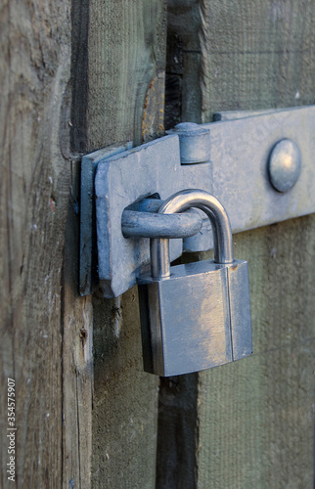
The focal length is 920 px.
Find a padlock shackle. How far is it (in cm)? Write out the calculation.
Position in the image: (216, 227)
Edge pixels: (151, 265), (221, 204)
Size in pixels = √((221 - 151)² + (265 - 204)²) = 93 px
Real size ≈ 4.0 cm
Distance = focal length · real size / size in pixels = 920 · 4.0 / 93 = 39.6 cm
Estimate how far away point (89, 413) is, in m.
0.41
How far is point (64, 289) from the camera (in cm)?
37.4
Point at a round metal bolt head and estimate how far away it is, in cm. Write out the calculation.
Position in the image: (285, 165)
Edge pixels: (282, 191), (288, 139)
Size in pixels = √((288 - 282)² + (191 - 139)²) = 52 px
Real size ≈ 2.7 cm
Distance = focal length · real size / size in pixels = 920 · 2.7 / 52 = 47.8 cm
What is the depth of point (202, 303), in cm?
40.1
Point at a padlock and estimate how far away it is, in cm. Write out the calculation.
Position in the image: (195, 299)
Edge pixels: (189, 372), (204, 192)
Size in pixels = √((204 - 189)² + (372 - 192)²) = 181 px
Real size ≈ 7.8 cm
Distance = focal length · real size / size in pixels = 920 · 7.8 / 181 = 39.6 cm
